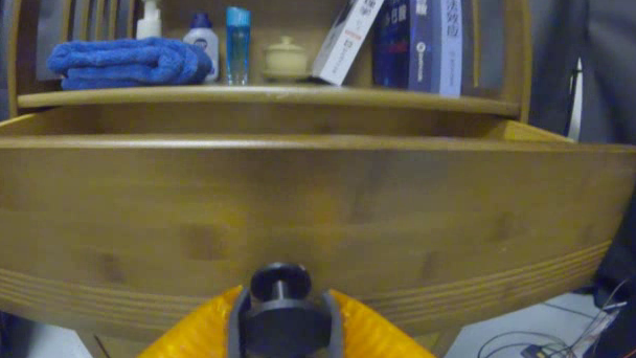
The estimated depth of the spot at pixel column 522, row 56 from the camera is 29.2 cm.
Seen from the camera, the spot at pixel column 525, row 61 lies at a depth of 29.1 cm.
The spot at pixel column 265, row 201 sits 13.7 cm from the camera.
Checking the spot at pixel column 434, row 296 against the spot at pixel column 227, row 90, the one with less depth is the spot at pixel column 434, row 296.
